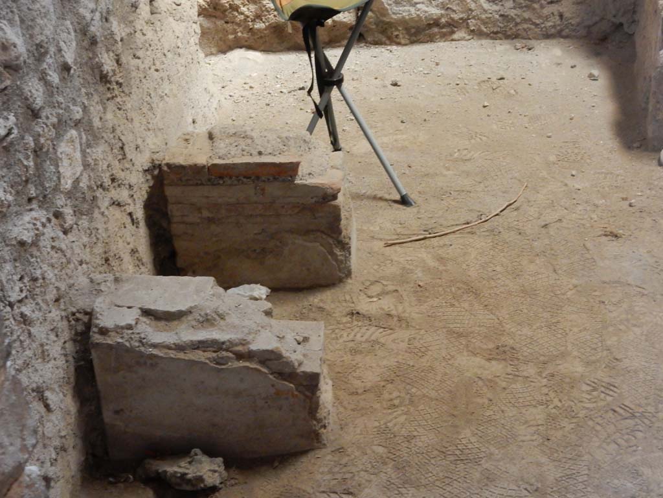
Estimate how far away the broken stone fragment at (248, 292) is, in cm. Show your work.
Endpoints: (226, 292), (270, 292)
Real span ≈ 9.4 cm
Apparent span = 270 - 226 = 44 px
Focal length ≈ 1150 px
Depth = focal length · real span / apparent span = 1150 · 9.4 / 44 = 245.7 cm
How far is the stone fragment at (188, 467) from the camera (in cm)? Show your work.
Endpoints: (141, 477), (224, 463)
Real span ≈ 14.6 cm
Apparent span = √((224 - 141)² + (477 - 463)²) = 84 px
Depth = focal length · real span / apparent span = 1150 · 14.6 / 84 = 199.9 cm
